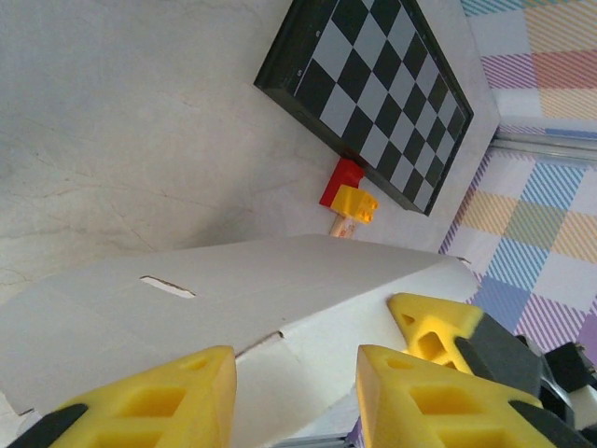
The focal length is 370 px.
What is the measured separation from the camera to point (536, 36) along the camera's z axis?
1.761 feet

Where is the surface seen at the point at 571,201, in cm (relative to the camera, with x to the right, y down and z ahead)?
(54.0, -4.7, 70.4)

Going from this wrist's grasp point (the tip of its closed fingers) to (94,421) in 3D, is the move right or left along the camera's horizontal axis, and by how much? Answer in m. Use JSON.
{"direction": "left", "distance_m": 0.033}

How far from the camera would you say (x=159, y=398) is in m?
0.071

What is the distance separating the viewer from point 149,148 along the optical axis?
0.298 m

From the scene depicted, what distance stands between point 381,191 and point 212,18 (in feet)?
1.098

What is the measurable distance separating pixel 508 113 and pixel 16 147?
2.650ft

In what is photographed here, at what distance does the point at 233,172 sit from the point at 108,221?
0.400 feet

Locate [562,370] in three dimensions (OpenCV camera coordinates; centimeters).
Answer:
(14.5, 7.8, 19.6)

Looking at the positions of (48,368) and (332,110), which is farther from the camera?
(332,110)

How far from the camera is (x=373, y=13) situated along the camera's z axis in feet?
1.203

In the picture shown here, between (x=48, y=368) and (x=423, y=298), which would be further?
(x=423, y=298)

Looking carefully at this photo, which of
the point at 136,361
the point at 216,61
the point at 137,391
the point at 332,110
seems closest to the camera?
the point at 137,391

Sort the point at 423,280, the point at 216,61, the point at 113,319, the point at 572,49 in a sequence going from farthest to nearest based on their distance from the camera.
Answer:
the point at 572,49
the point at 216,61
the point at 423,280
the point at 113,319

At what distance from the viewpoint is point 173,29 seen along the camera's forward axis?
0.283 meters

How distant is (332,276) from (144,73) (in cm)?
21.5

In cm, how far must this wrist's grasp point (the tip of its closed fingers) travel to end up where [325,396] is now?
3.2

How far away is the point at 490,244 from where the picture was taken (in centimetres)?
76.3

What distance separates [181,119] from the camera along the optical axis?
0.308 meters

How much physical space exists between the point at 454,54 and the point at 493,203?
36.3cm

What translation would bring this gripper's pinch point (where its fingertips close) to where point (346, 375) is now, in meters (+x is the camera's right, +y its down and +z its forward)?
(0.018, 0.017, 0.034)

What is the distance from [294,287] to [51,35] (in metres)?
0.228

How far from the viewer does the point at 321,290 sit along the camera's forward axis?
0.165 metres

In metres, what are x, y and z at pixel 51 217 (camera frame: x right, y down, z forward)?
(-0.176, -0.006, 0.265)

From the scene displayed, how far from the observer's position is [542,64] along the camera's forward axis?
580 millimetres

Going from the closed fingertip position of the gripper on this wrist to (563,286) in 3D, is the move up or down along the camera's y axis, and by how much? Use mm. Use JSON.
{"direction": "down", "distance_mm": 76}

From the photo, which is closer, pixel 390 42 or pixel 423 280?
pixel 423 280
